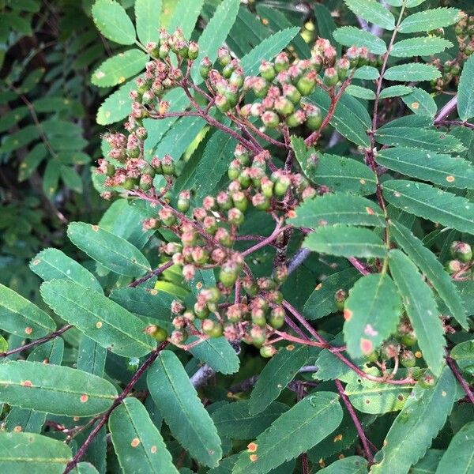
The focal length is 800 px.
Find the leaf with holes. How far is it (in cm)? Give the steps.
Pixel: (99, 318)
Opposite edges: (42, 284), (152, 350)
Span in pixels = sqrt((152 - 42)^2 + (350 - 284)^2) = 128 px
Physical span: about 5.3 cm
Distance = focal length * physical span / span in pixels = 800 * 5.3 / 128 = 33.1 cm
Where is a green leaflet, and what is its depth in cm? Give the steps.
Pixel: (419, 308)
Opposite edges: (396, 250), (441, 370)
Span in pixels = sqrt((441 - 396)^2 + (370 - 250)^2) = 128 px
Physical span: about 4.4 cm
Distance = focal length * physical span / span in pixels = 800 * 4.4 / 128 = 27.5 cm
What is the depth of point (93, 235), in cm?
37.6
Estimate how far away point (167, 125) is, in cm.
39.2
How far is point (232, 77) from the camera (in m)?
0.32
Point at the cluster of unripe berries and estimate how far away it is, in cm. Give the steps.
Pixel: (279, 84)
Opposite edges: (212, 94), (367, 62)
Span in pixels = sqrt((367 - 212)^2 + (94 - 62)^2) = 158 px
Physical span: about 6.2 cm
Distance = focal length * physical span / span in pixels = 800 * 6.2 / 158 = 31.4 cm
